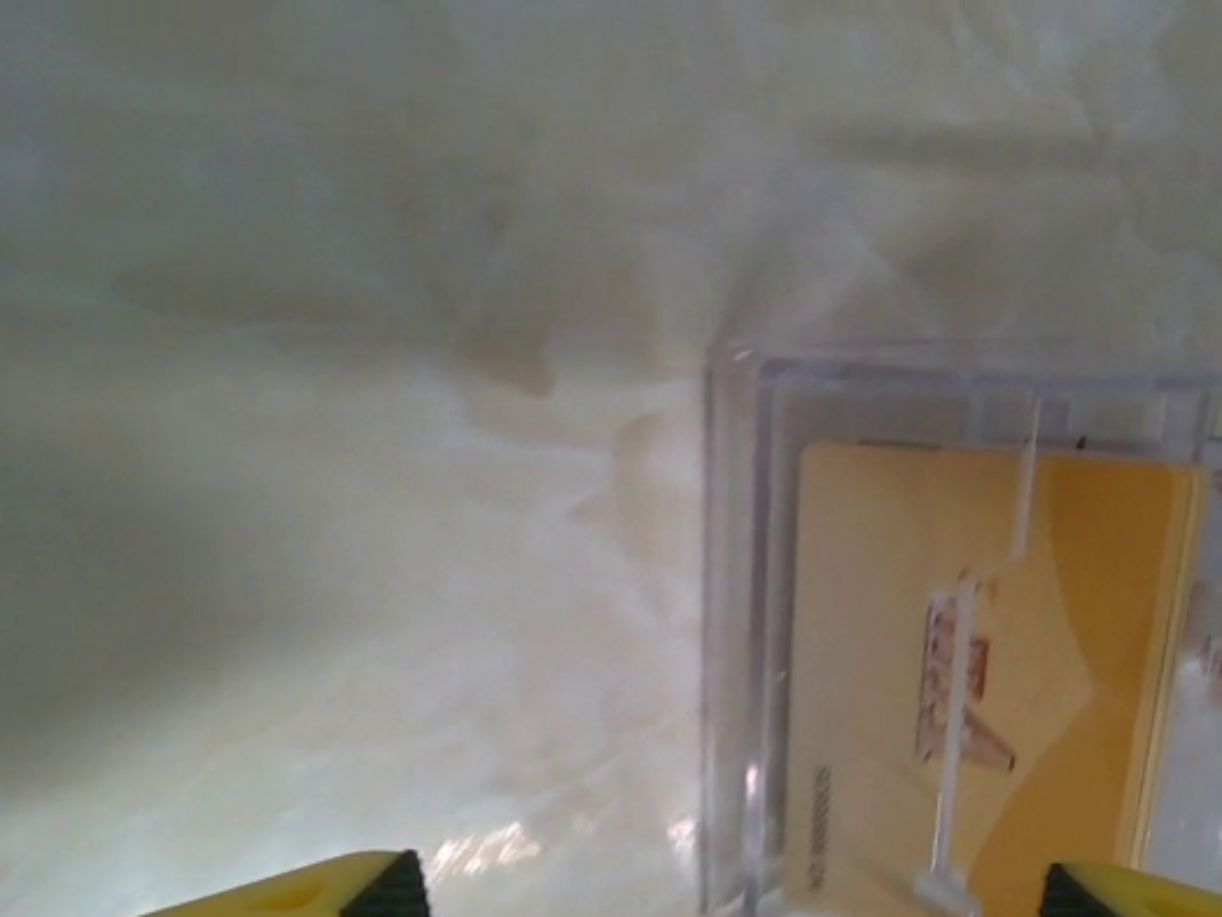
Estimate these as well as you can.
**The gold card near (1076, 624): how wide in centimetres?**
5.8

